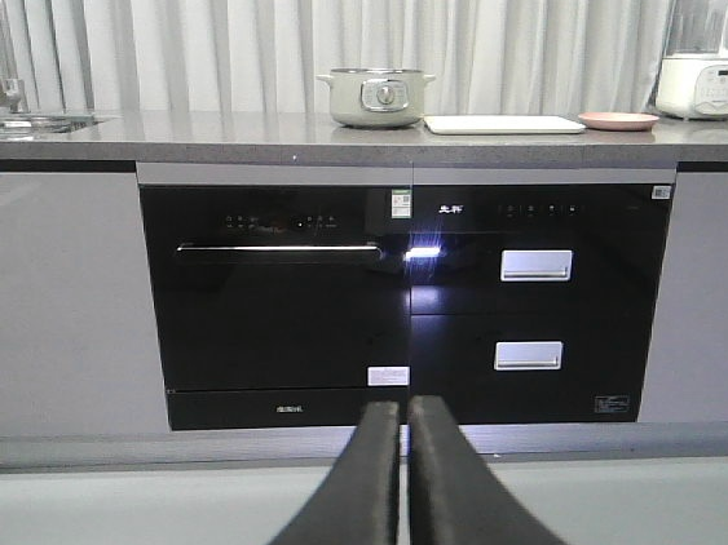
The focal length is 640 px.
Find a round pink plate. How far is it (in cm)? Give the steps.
Position in the image: (596, 120)
Edges: (581, 121), (657, 121)
Size in the image = 657 − 581 = 76 px
True size ≈ 18.2 cm
Distance = focal length × true size ÷ size in the image = 640 × 18.2 ÷ 76 = 153.3 cm
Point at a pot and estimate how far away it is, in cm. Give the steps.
Position in the image: (369, 96)
Edges: (376, 69), (376, 127)
Size in the image = 127 − 69 = 58 px
True size ≈ 13.4 cm
Distance = focal length × true size ÷ size in the image = 640 × 13.4 ÷ 58 = 147.9 cm
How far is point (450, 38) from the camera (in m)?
1.87
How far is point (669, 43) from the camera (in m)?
1.91
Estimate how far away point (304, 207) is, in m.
1.42
